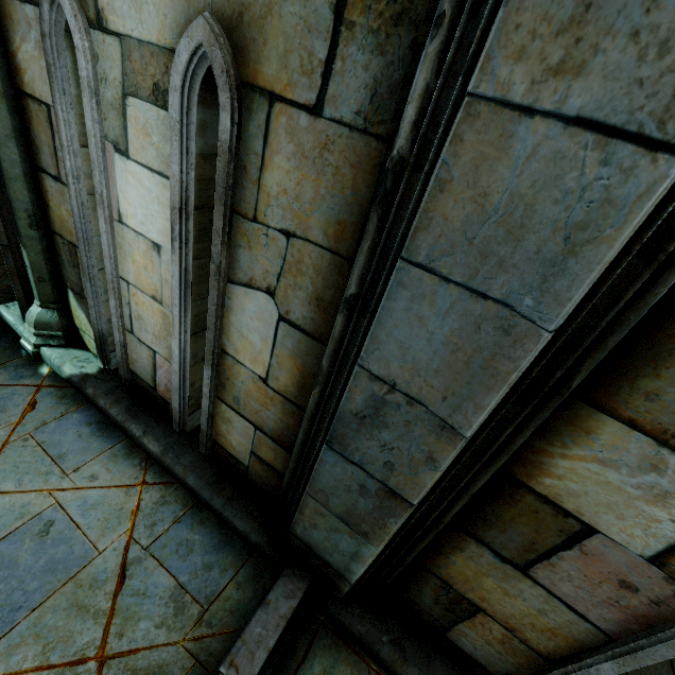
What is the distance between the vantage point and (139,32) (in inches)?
57.6

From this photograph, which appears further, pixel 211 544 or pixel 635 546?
pixel 211 544

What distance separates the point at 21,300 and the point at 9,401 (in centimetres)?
92

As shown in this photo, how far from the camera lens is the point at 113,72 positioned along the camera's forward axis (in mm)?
1631

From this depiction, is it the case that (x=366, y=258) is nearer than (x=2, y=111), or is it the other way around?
(x=366, y=258)

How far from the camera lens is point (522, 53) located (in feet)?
2.40

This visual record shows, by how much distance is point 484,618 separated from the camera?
178cm

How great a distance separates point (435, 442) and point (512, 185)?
868 mm

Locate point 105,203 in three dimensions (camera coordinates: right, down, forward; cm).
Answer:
(-138, -80, 203)

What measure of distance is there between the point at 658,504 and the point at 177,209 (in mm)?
2287

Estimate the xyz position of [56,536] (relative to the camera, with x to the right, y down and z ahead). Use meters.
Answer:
(-1.73, 1.23, 2.09)

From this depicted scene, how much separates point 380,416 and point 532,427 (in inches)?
21.5

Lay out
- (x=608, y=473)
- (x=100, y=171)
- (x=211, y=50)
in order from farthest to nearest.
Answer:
(x=100, y=171) > (x=211, y=50) > (x=608, y=473)

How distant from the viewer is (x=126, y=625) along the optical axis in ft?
6.13

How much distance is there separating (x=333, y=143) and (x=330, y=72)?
0.21m

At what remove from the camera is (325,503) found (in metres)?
1.77

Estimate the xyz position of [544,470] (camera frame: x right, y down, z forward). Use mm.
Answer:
(785, 504, 1285)

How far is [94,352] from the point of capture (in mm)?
3066

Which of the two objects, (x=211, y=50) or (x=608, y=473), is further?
(x=211, y=50)

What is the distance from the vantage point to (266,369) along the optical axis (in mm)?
1906

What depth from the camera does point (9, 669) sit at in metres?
1.64

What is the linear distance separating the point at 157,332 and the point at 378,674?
99.6 inches

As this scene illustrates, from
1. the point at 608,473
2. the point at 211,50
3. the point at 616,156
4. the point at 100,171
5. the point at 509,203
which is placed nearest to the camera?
the point at 616,156
